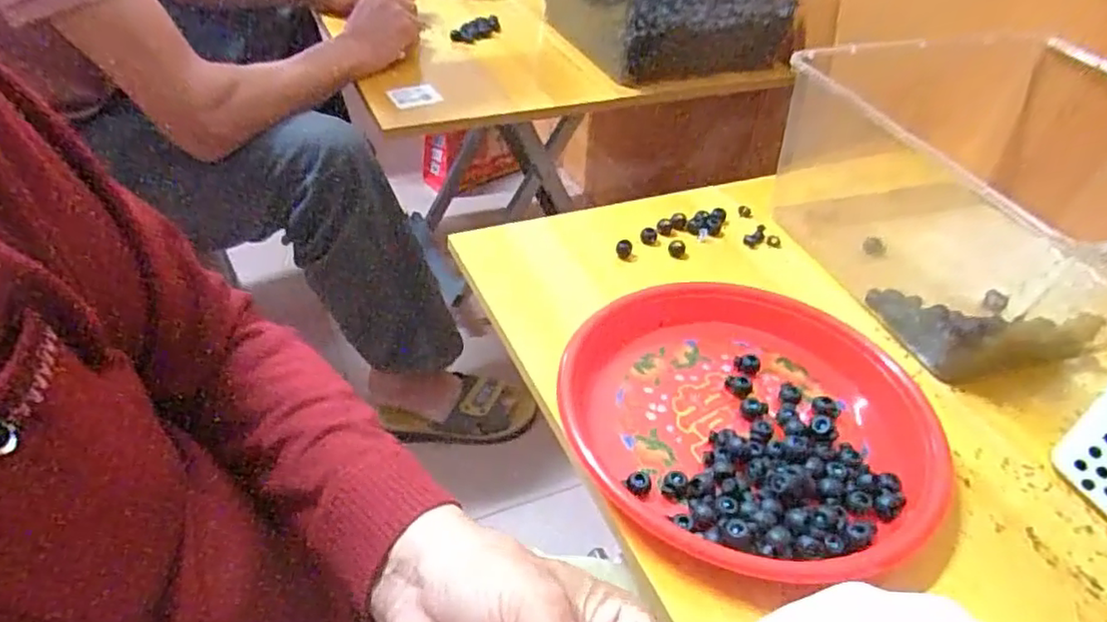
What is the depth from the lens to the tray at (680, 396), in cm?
44.5
